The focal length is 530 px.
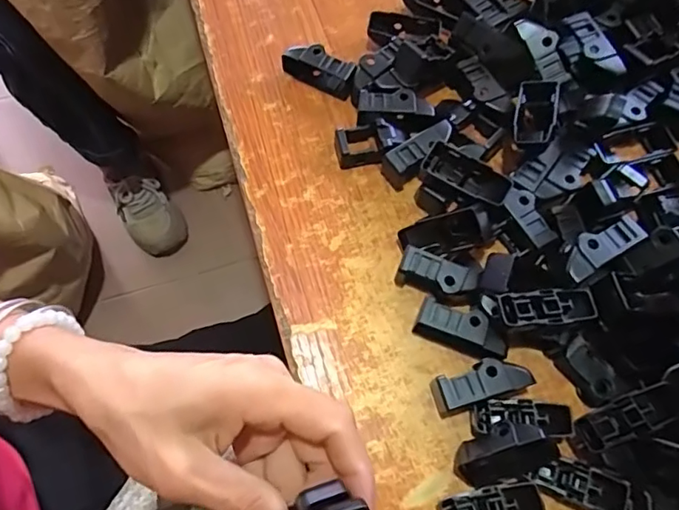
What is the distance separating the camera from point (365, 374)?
1.001 ft

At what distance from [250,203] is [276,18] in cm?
15.3

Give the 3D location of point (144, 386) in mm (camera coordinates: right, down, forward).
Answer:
(-78, 52, 209)

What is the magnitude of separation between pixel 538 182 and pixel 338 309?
142 millimetres

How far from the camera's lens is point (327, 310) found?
0.317 metres

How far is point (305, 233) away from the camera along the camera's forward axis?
1.092 ft

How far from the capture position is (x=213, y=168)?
0.950 meters

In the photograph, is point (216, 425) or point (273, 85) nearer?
point (216, 425)

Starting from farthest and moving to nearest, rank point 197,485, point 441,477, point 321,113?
point 321,113 → point 441,477 → point 197,485

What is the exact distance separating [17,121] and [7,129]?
0.105ft

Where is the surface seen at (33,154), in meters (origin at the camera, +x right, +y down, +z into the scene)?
(-0.674, -0.221, 1.114)

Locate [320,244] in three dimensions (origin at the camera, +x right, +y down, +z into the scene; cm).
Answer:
(-1.2, -0.7, 33.1)

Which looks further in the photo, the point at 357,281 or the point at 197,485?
the point at 357,281

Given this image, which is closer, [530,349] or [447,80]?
[530,349]

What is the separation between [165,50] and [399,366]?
0.604 metres

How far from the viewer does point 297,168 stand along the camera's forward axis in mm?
348

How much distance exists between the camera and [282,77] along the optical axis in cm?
37.1

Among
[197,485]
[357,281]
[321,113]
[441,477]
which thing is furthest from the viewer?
[321,113]

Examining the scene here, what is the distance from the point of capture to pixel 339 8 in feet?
1.283

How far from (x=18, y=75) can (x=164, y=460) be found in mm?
600

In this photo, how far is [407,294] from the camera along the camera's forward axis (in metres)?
0.323

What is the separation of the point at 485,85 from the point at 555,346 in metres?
0.168

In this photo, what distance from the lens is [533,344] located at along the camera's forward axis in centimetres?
30.7
